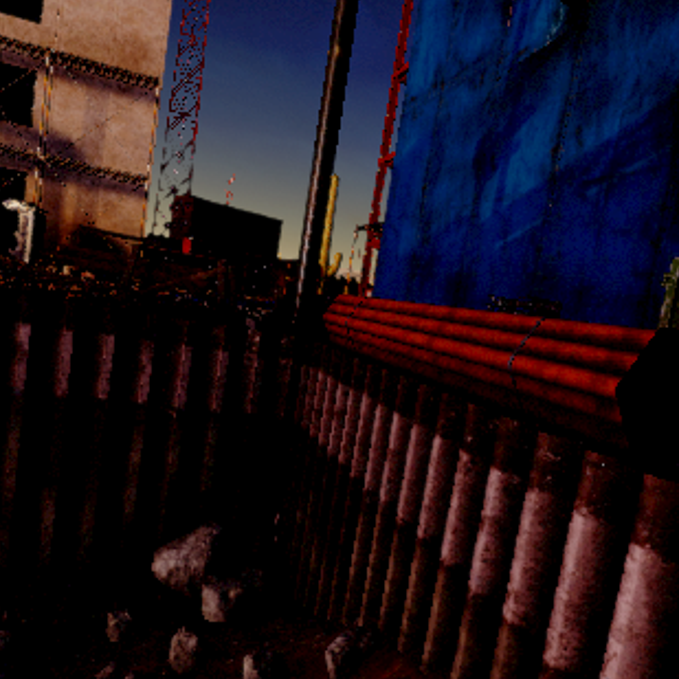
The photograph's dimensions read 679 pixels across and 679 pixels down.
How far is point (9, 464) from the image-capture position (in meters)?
9.65

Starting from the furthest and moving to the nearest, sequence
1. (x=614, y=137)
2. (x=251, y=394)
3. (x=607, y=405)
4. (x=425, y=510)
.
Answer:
(x=614, y=137), (x=251, y=394), (x=425, y=510), (x=607, y=405)

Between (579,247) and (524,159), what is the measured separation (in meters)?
3.86

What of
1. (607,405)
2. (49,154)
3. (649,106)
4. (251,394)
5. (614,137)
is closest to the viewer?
(607,405)

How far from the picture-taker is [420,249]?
23342mm

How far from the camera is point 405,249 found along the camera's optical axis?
24746 millimetres

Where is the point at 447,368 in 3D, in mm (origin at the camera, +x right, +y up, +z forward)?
(981, -277, 6166)

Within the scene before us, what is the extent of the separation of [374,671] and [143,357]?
5781mm

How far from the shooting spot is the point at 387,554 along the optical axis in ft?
21.4

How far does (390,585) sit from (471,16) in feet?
66.6

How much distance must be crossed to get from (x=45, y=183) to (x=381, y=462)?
28.7m

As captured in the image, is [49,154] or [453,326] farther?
[49,154]

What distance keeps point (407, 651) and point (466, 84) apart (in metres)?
19.3

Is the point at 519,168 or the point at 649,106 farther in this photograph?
the point at 519,168

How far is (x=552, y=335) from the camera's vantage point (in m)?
4.78

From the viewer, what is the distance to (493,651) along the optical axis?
4.55 m

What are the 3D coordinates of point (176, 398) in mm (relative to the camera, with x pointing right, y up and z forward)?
(-2220, -891, 10151)

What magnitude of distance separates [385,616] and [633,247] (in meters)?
9.45

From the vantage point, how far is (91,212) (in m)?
32.2

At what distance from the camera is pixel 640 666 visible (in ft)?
10.3

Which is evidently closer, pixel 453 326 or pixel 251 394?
pixel 453 326

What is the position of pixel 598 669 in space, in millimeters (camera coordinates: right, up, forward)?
(1413, -1794, 3518)

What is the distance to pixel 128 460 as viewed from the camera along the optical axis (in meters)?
10.1
